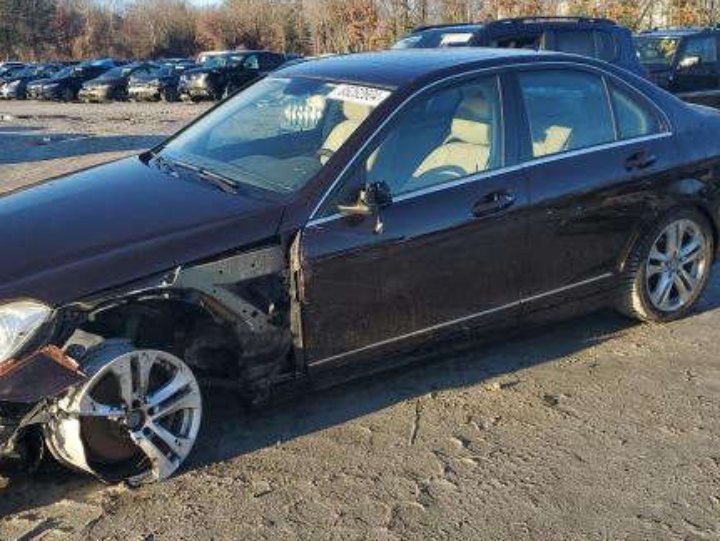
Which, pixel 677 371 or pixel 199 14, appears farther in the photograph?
pixel 199 14

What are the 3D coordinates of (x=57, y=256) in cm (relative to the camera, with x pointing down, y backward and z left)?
(-6, -330, 122)

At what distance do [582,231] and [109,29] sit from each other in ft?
255

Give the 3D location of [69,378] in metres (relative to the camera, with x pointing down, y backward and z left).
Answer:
(0.41, -3.13, 1.11)

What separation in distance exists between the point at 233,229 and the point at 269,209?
0.21m

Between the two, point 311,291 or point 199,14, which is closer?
point 311,291

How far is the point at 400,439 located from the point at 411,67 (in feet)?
6.38

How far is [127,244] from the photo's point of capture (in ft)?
11.1

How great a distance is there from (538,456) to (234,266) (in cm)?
157

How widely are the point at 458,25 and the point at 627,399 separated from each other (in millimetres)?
7606

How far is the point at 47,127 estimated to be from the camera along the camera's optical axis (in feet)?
64.1

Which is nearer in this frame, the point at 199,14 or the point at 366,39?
the point at 366,39

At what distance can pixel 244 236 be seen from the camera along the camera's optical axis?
353cm

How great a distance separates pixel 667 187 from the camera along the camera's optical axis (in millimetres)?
4993

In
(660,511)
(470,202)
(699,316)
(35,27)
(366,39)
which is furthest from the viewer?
(35,27)

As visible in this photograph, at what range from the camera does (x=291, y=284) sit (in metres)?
3.64

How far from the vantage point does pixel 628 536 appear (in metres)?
3.13

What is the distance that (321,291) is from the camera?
3.69 metres

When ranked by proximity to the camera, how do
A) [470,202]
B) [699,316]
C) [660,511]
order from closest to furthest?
1. [660,511]
2. [470,202]
3. [699,316]

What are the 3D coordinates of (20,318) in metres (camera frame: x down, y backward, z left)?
(0.18, -3.11, 1.30)

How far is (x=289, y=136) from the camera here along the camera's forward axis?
439 cm

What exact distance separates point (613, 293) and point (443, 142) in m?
1.50

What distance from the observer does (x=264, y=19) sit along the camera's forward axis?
6956 cm
